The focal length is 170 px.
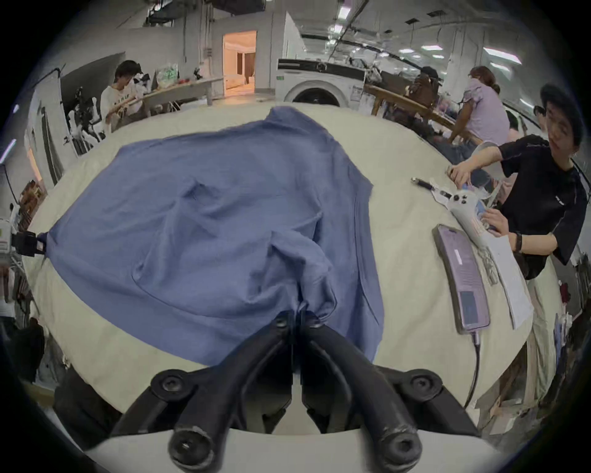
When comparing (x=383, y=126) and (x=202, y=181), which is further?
(x=383, y=126)

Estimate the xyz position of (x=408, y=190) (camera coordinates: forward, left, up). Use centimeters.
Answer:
(27.0, -20.7, 8.5)

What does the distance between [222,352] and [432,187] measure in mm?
433

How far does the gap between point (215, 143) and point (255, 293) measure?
0.314m

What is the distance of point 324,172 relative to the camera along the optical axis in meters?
0.256

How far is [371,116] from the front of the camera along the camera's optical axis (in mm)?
728

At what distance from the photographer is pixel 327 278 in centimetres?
13.7

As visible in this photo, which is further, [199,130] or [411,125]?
[411,125]

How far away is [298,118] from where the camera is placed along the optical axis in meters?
0.344

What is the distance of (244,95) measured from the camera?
4005 mm

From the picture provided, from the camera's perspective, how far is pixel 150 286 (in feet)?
0.424

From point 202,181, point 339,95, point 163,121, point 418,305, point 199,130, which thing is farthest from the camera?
point 339,95

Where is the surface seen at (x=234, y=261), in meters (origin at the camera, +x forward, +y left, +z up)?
(0.159, 0.058, -0.024)

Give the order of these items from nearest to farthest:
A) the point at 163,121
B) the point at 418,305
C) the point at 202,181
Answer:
1. the point at 418,305
2. the point at 202,181
3. the point at 163,121

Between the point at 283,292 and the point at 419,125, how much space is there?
222.1 cm

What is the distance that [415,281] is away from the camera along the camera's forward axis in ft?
0.525

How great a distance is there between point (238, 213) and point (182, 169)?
166 mm

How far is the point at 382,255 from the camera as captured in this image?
0.586ft

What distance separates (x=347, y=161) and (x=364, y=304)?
0.240 metres

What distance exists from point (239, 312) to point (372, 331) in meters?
0.112

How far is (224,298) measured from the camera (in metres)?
0.133

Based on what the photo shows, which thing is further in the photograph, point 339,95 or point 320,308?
point 339,95

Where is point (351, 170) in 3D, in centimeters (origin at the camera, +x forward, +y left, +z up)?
(26.3, -9.0, 10.8)
